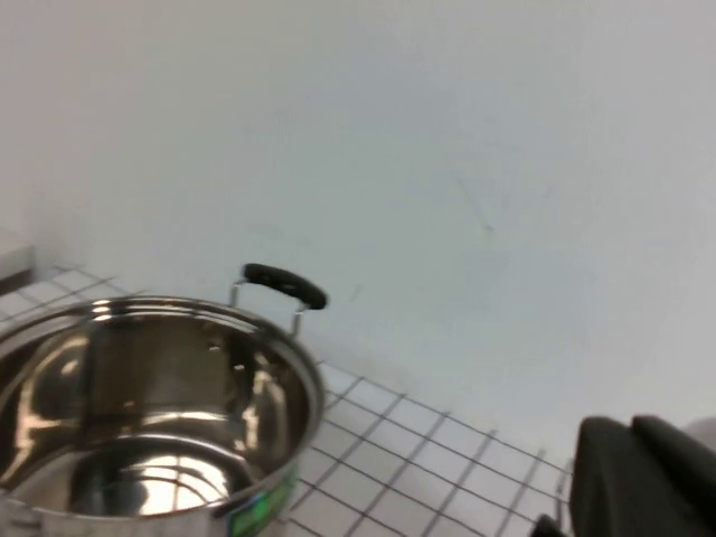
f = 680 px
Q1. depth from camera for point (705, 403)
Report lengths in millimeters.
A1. 547

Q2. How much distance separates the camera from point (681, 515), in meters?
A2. 0.084

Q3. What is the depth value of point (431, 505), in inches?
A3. 22.1

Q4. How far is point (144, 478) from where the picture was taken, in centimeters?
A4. 50.6

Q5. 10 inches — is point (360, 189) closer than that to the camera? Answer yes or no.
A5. no

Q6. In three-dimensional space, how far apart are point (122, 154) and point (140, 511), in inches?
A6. 15.3

